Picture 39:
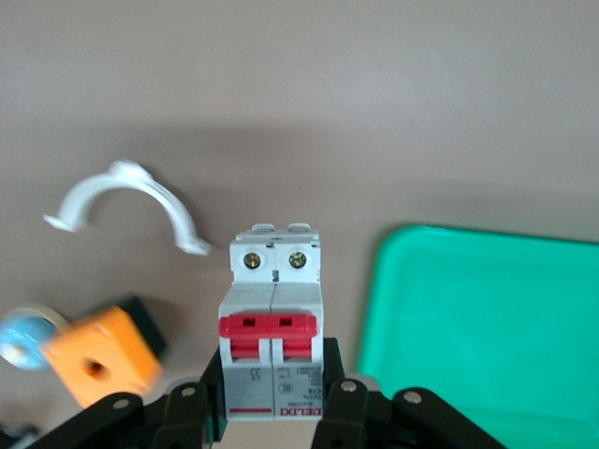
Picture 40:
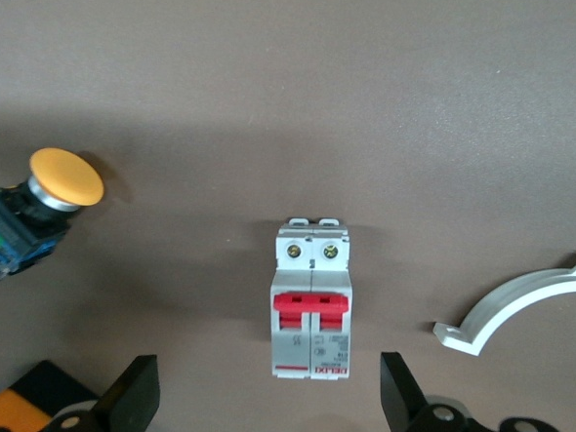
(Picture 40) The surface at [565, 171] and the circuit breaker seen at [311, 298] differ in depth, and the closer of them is the circuit breaker seen at [311, 298].
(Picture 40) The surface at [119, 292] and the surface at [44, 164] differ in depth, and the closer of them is the surface at [44, 164].
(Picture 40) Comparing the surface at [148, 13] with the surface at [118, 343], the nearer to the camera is the surface at [148, 13].
